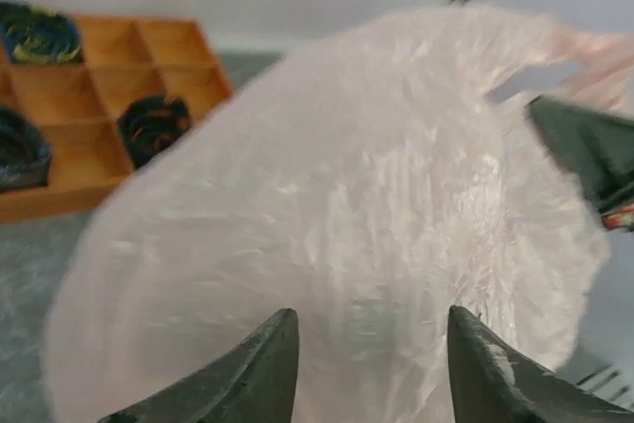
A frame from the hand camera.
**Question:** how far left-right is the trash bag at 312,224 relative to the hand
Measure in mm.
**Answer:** left 22 millimeters

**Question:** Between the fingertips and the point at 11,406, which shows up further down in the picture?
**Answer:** the point at 11,406

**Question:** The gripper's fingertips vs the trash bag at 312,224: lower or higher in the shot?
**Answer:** lower

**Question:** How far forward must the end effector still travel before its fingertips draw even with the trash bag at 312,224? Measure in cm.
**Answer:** 5 centimeters

